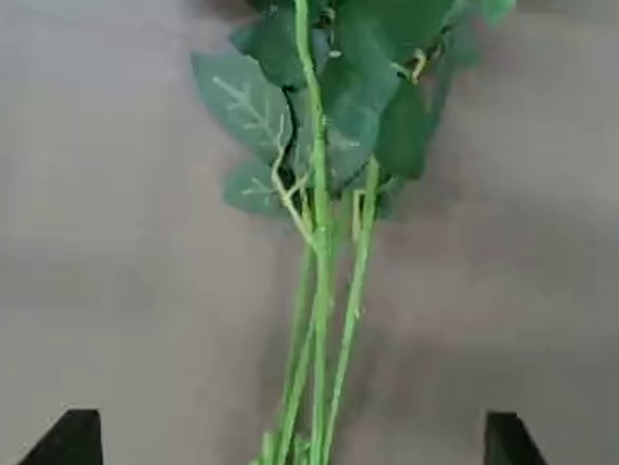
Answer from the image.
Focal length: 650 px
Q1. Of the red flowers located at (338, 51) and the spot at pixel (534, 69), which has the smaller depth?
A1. red flowers located at (338, 51)

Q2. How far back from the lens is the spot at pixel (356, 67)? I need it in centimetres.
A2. 24.0

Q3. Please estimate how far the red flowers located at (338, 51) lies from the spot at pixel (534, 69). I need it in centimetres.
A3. 10.5

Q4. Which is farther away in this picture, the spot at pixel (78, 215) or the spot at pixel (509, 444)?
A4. spot at pixel (78, 215)

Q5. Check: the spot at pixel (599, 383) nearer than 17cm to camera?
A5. no

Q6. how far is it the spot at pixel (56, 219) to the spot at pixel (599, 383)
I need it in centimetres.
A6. 27.5

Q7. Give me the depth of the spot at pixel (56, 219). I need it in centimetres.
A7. 31.6

